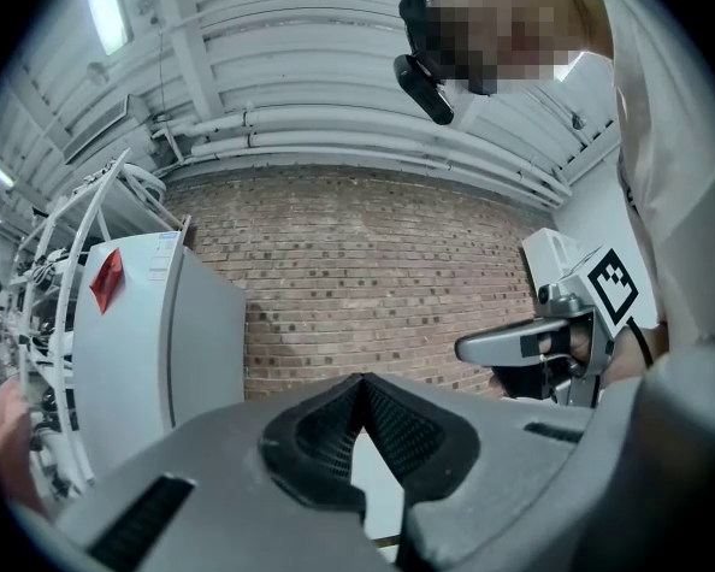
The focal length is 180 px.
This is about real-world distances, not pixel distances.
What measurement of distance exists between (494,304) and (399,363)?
84.5 cm

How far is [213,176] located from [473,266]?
2.158 m

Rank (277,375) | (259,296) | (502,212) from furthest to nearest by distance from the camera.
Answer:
(502,212) → (259,296) → (277,375)

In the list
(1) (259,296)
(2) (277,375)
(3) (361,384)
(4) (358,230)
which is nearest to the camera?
(3) (361,384)

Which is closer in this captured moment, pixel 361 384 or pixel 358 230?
pixel 361 384

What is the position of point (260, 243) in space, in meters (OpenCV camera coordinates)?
(-0.590, -0.256, 1.018)

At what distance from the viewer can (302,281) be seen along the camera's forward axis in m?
0.994

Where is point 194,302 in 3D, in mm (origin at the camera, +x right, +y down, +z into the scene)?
(-501, 53, 450)

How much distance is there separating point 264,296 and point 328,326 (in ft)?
1.282

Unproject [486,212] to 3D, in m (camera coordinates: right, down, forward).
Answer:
(1.194, -0.678, 1.402)

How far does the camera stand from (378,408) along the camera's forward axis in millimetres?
88

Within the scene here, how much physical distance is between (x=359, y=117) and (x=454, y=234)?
104.2 centimetres

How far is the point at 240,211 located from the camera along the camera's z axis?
1.060m

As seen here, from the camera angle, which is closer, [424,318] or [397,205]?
[424,318]

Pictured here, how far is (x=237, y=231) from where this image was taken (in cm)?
101.9

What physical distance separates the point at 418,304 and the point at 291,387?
840 millimetres

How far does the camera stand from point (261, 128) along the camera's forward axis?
0.928 m

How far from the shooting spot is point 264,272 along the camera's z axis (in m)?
0.975

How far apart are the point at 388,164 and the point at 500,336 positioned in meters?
1.595

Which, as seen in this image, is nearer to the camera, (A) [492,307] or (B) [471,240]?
(A) [492,307]

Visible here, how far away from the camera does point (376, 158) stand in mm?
1299

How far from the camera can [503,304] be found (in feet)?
3.798

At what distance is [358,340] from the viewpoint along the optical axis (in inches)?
37.38
